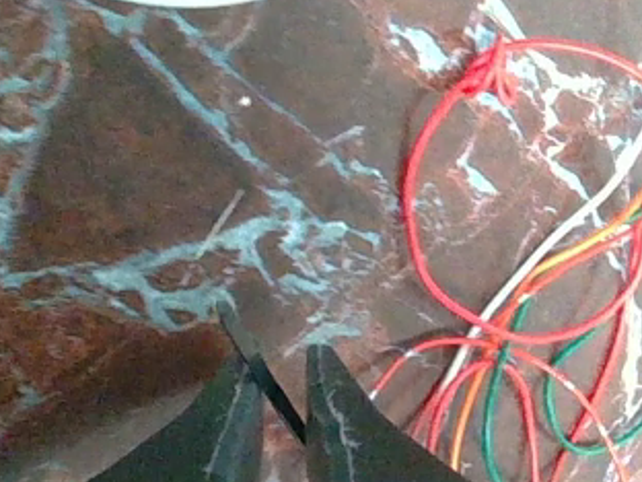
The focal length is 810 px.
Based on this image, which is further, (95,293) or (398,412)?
(398,412)

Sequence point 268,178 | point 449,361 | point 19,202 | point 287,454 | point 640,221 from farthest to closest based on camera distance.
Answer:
point 640,221
point 449,361
point 287,454
point 268,178
point 19,202

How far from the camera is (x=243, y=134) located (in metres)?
0.14

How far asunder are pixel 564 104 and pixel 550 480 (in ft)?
0.36

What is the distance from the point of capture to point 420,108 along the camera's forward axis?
0.17 metres

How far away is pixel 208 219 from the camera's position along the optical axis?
0.14 metres

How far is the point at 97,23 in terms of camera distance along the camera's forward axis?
0.389ft

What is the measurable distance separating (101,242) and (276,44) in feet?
0.15

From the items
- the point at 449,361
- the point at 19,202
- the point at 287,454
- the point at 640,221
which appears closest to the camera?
the point at 19,202

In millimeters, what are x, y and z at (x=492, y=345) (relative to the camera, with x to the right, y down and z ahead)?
(41, 25, 194)

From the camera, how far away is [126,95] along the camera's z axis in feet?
0.41

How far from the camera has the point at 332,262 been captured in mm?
160

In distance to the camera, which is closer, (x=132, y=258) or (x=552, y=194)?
(x=132, y=258)

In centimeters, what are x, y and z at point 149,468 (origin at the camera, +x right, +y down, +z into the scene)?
(-1.8, 2.4, 8.5)

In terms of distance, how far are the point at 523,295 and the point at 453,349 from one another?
0.081ft

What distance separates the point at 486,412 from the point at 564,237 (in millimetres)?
49

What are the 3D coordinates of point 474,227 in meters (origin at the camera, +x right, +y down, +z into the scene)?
(0.035, -0.003, 0.185)

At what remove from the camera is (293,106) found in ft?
0.47

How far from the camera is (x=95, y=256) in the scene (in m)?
0.13

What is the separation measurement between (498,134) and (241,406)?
0.335 ft

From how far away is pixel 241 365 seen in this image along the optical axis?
0.12 meters

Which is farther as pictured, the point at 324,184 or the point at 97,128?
the point at 324,184
